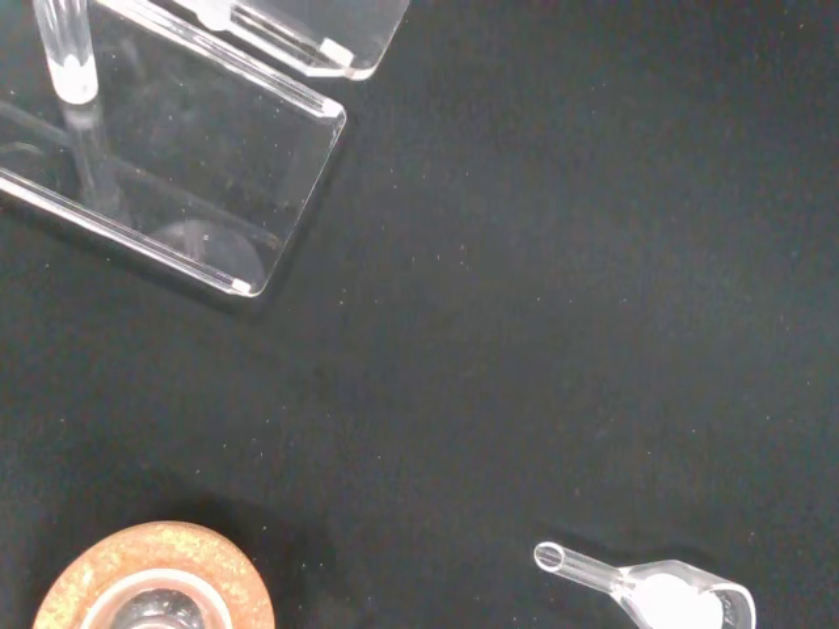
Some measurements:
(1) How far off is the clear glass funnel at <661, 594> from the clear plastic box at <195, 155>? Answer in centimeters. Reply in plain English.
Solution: The 3D distance between the clear plastic box at <195, 155> and the clear glass funnel at <661, 594> comes to 26.8 cm.
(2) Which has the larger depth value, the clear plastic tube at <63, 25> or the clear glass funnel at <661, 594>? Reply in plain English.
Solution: In this photo, of the clear plastic tube at <63, 25> and the clear glass funnel at <661, 594>, the more distant one is the clear glass funnel.
